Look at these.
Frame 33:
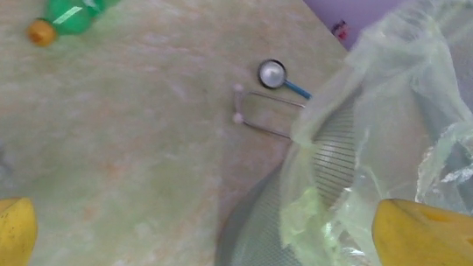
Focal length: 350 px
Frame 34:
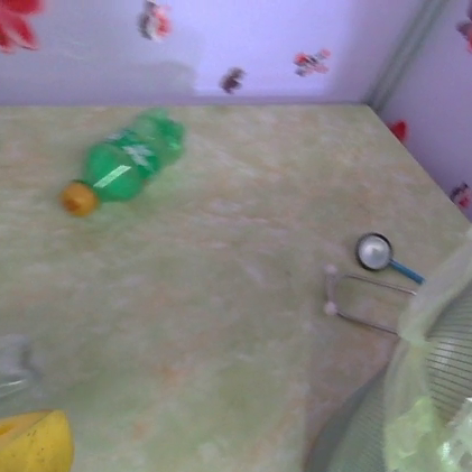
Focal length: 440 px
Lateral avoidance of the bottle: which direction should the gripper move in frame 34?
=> right
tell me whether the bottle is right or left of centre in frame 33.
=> left
